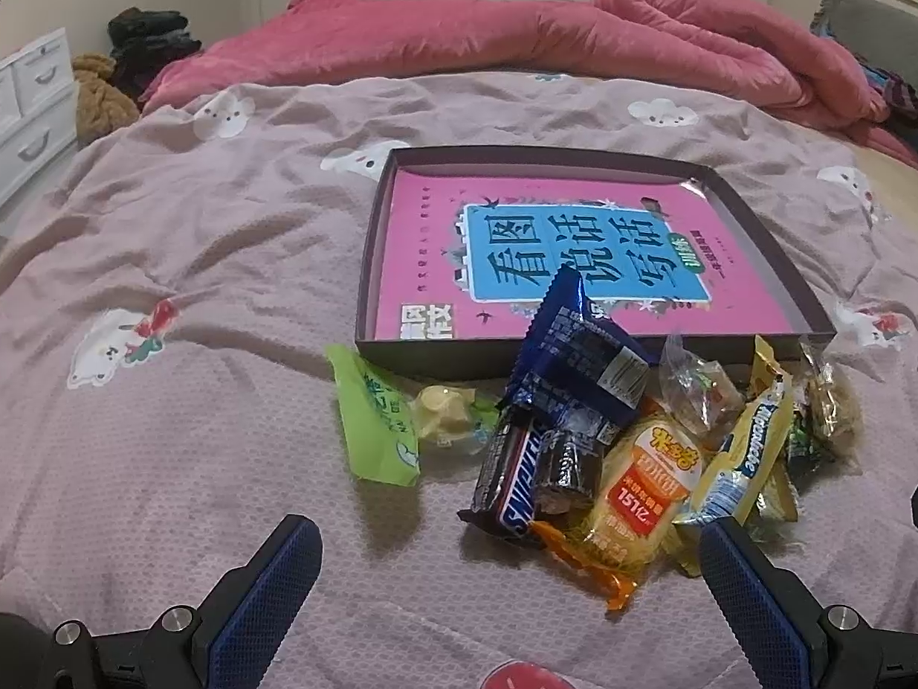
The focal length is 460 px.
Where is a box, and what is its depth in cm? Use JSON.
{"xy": [472, 233], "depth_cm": 32.2}
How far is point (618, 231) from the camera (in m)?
0.341
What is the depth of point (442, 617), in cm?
17.2
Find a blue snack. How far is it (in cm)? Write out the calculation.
Pixel: (580, 373)
Opposite edges: (527, 332), (644, 389)
Size in the image = sqrt((644 - 527)^2 + (389 - 332)^2) = 130 px
Actual size ≈ 6.1 cm
Distance = focal length * actual size / size in the image = 460 * 6.1 / 130 = 21.6 cm
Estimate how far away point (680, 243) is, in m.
0.342
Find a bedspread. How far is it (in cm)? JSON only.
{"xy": [134, 407], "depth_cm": 19.9}
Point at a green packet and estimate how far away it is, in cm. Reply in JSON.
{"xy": [377, 420], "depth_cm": 18.0}
